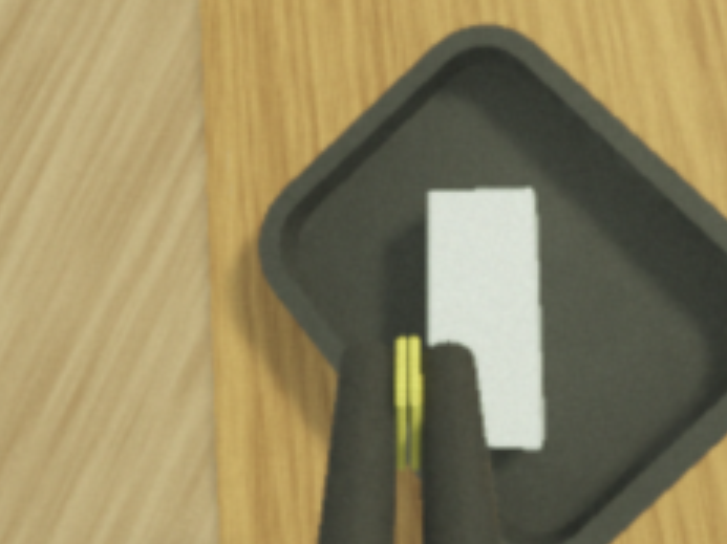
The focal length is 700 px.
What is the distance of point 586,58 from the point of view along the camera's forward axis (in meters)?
0.220

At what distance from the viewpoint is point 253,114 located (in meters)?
0.255

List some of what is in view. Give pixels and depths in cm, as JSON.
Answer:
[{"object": "tray", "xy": [599, 281], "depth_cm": 21.4}, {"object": "block", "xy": [492, 300], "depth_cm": 20.5}]

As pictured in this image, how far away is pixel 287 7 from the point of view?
25.3cm

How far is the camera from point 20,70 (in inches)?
11.40

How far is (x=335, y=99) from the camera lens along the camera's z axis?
0.246m

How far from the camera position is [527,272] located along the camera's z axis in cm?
20.2

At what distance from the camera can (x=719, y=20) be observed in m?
0.208

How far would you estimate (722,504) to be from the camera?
0.206 metres

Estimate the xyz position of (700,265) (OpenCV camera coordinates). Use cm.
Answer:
(10.1, -0.2, 20.6)
